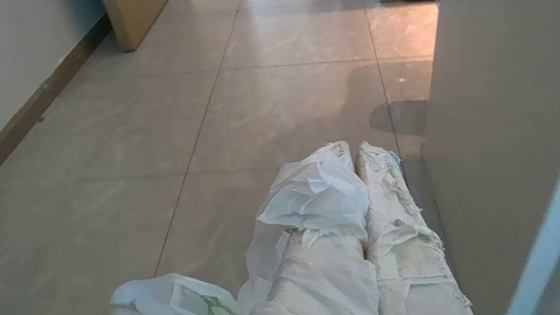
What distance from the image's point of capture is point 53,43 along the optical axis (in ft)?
5.773

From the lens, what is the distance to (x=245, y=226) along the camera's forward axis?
42.81 inches

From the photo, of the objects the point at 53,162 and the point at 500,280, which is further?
the point at 53,162

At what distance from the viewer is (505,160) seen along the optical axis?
61.4cm

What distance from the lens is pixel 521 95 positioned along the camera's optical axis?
0.553 m

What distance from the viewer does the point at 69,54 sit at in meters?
1.853

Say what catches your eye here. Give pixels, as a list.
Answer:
- trash bag [313,198]

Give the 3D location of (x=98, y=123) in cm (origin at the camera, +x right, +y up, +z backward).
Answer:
(-60.5, 11.2, -154.2)

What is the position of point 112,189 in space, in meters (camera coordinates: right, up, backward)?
(-0.462, -0.091, -1.265)

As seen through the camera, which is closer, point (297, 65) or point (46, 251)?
point (46, 251)

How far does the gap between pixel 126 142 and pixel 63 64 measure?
59.8 cm

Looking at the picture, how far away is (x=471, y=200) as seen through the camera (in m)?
0.788

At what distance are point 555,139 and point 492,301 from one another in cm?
34.0

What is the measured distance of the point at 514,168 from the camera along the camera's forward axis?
58.2cm

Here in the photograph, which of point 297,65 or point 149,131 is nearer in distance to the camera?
point 149,131

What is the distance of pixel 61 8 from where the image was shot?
1.831 meters

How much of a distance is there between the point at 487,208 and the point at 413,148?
1.821ft

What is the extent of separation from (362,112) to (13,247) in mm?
1038
